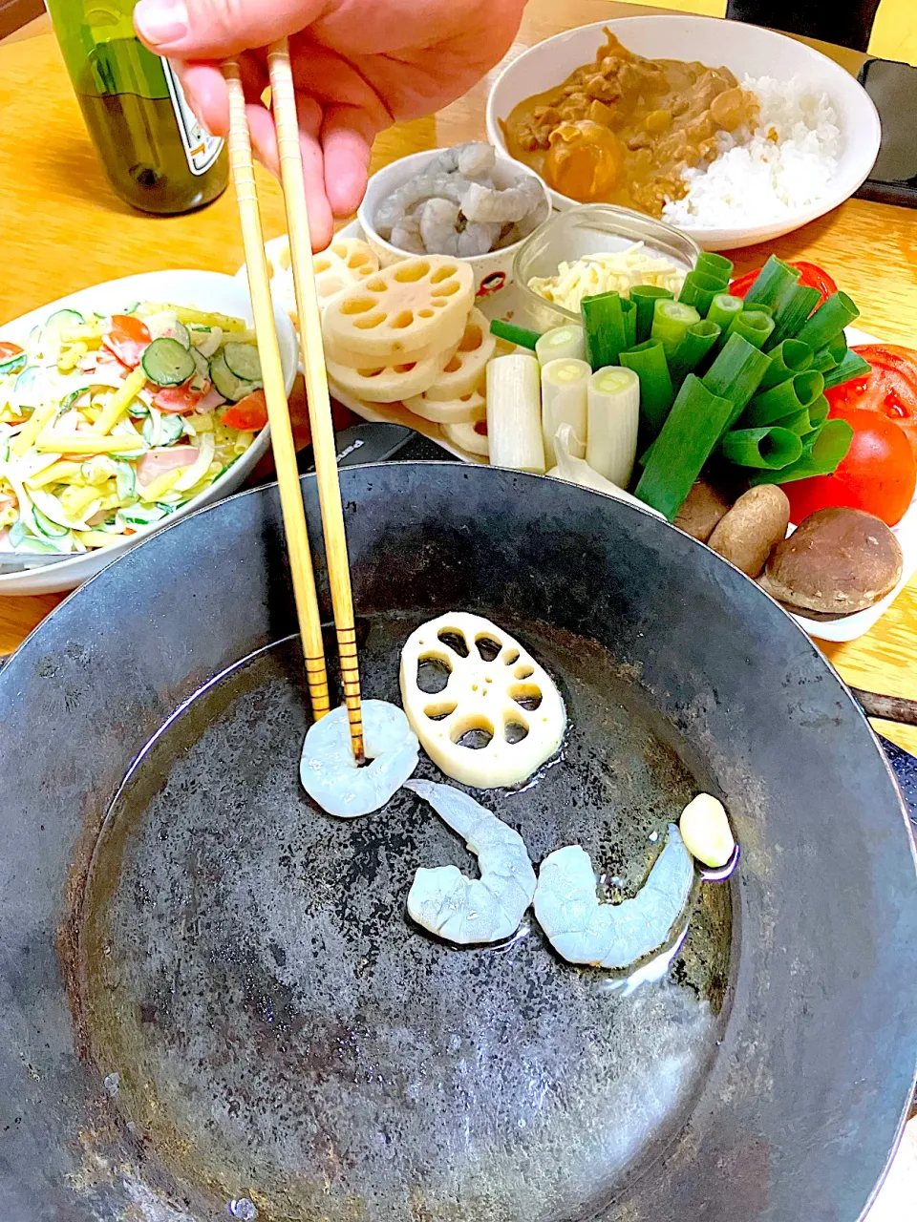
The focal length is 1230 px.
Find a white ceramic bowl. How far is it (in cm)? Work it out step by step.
Pixel: (711, 52)
Edge pixels: (520, 55), (879, 132)
Span in the image = sqrt((879 - 520)^2 + (132 - 55)^2) = 367 px
True span ≈ 21.9 cm
Distance from the camera = focal length * true span / span in the image = 1230 * 21.9 / 367 = 73.4 cm
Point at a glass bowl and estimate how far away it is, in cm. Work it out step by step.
Pixel: (588, 241)
Edge pixels: (512, 278), (671, 226)
Span in the image = sqrt((671 - 512)^2 + (278 - 226)^2) = 167 px
True span ≈ 8.3 cm
Distance from the camera = focal length * true span / span in the image = 1230 * 8.3 / 167 = 61.1 cm
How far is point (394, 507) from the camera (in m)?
0.491
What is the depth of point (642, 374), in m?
0.522
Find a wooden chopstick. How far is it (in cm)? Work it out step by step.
Pixel: (317, 380)
Edge pixels: (278, 43), (361, 762)
Span in the image = sqrt((361 - 278)^2 + (762 - 43)^2) = 724 px
True span ≈ 26.8 cm
Distance from the camera = focal length * true span / span in the image = 1230 * 26.8 / 724 = 45.5 cm
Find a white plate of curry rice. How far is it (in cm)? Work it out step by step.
Pixel: (689, 126)
Edge pixels: (490, 96), (876, 148)
Span in the image = sqrt((876 - 490)^2 + (148 - 96)^2) = 389 px
True span ≈ 22.3 cm
Distance from the camera = focal length * true span / span in the image = 1230 * 22.3 / 389 = 70.5 cm
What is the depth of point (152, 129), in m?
0.650
